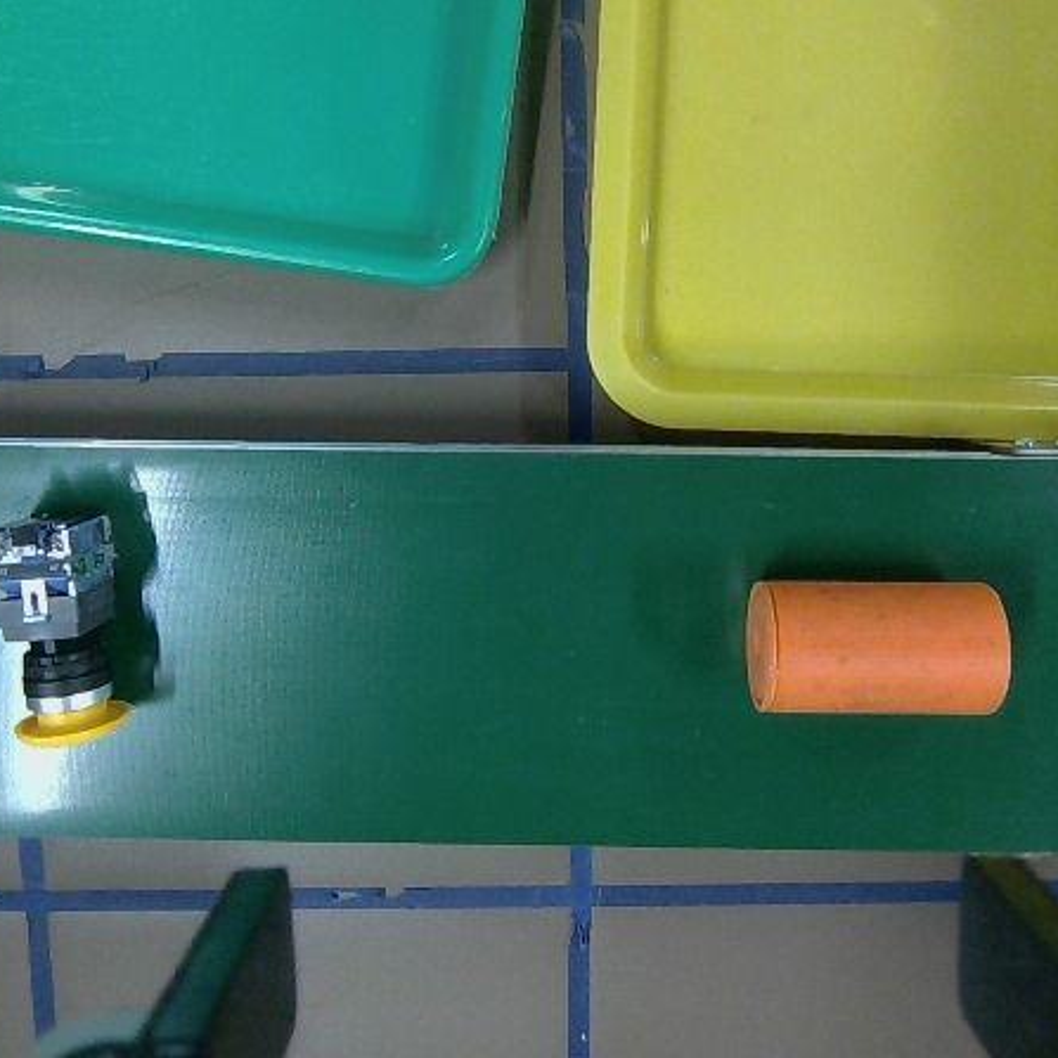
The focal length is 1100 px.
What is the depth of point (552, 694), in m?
0.40
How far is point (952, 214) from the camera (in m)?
0.45
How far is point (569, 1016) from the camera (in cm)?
49.6
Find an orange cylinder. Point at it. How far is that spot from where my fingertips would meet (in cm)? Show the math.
Where the fingertips would meet: at (618, 886), depth ≈ 16.0 cm
Orange cylinder: at (834, 644), depth ≈ 37.3 cm
Forward = object depth − fingertip depth = 37.3 − 16.0 = 21.3 cm
Right of the fingertips ≈ 8.9 cm
Down from the fingertips ≈ -0.5 cm
Total distance = √(forward² + right² + down²) = √(21.3² + 8.9² + (-0.5)²) = 23.1 cm
